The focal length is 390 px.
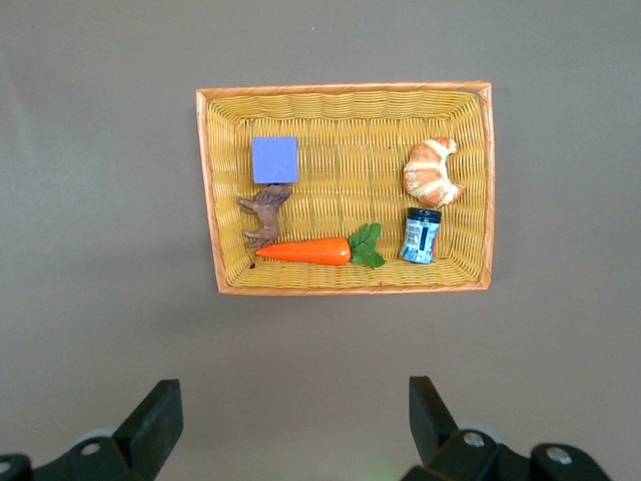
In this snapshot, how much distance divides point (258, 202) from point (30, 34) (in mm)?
414

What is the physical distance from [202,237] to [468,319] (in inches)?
17.45

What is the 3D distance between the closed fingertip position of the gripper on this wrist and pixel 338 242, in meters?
0.426

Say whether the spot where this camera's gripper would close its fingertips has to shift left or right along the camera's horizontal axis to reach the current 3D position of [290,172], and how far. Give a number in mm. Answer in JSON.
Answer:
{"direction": "left", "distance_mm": 33}

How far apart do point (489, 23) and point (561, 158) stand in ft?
0.740

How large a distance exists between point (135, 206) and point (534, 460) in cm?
62.2

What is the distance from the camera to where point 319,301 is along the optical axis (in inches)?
24.50

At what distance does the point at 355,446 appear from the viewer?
0.663 metres

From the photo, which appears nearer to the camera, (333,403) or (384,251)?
(384,251)

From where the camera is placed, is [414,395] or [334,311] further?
[334,311]

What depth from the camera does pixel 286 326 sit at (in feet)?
2.067

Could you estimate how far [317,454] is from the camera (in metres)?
0.666

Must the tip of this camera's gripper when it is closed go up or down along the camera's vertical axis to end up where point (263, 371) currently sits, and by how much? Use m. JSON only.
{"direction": "down", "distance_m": 0.155}

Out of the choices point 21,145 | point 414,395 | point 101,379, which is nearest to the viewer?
point 414,395

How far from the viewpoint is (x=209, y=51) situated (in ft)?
1.848

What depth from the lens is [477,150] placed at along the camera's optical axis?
1.765 ft

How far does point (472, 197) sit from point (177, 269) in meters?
0.463

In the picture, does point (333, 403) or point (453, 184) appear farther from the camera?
point (333, 403)

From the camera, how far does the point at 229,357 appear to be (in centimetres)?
64.0

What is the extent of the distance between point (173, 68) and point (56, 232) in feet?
1.047

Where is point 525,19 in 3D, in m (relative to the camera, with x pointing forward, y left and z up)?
(0.549, -0.289, 0.318)

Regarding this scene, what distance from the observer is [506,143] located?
57.8 cm

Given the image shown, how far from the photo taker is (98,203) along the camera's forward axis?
1.977 feet

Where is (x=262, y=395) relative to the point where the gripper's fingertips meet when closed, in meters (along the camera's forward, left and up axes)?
(0.487, 0.090, -0.198)

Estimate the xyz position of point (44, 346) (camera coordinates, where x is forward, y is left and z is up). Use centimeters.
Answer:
(64.4, 46.7, -17.5)

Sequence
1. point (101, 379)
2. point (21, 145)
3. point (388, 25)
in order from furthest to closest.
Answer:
point (101, 379), point (21, 145), point (388, 25)

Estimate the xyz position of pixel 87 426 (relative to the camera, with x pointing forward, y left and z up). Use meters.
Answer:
(0.666, 0.409, -0.320)
